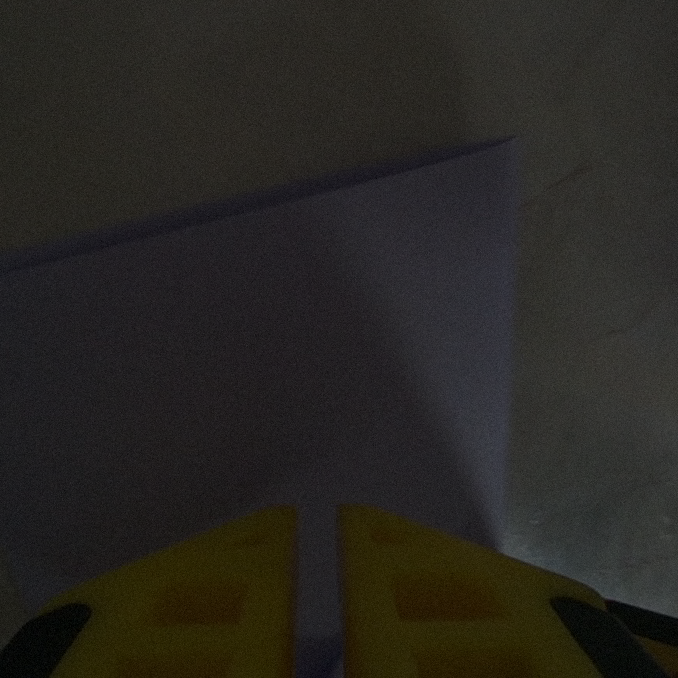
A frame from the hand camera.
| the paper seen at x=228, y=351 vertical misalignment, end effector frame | Up by 2.6 centimeters |
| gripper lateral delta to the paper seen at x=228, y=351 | Left by 1.3 centimeters |
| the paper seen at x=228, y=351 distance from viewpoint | 9.2 centimeters |
